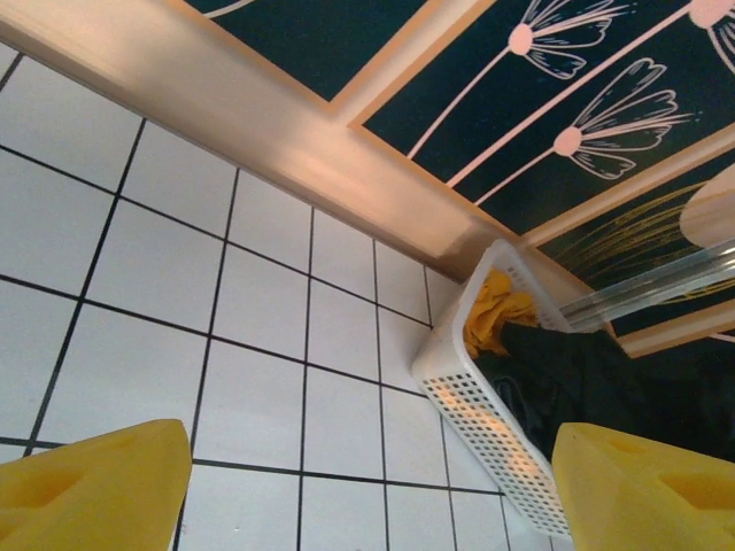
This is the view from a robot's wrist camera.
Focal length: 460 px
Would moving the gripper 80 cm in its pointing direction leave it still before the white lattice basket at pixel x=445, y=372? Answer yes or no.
no
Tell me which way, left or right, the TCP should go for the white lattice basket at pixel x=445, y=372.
right
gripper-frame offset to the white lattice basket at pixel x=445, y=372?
8.1 cm right, 23.3 cm down, 32.1 cm forward
